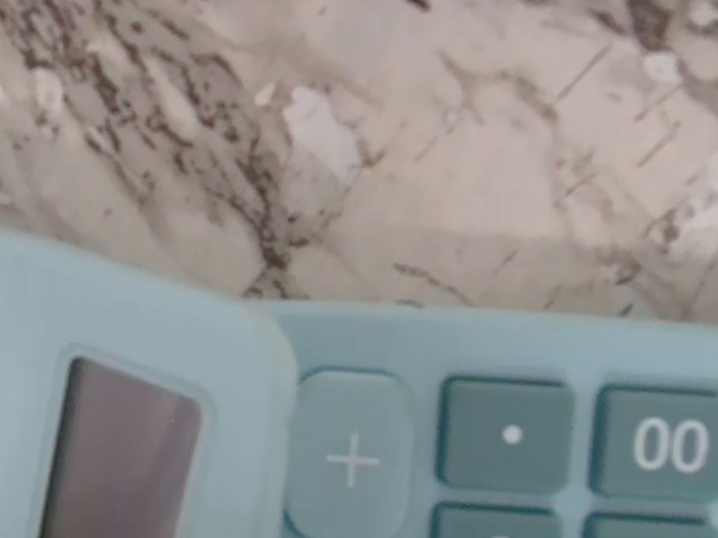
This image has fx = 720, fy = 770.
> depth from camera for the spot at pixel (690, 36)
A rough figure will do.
Approximately 12 centimetres.
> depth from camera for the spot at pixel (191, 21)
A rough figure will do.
Approximately 11 centimetres.
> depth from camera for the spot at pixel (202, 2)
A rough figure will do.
Approximately 11 centimetres.
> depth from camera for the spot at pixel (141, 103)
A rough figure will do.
Approximately 11 centimetres.
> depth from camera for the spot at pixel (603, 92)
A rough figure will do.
Approximately 12 centimetres.
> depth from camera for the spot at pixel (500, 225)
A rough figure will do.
Approximately 12 centimetres.
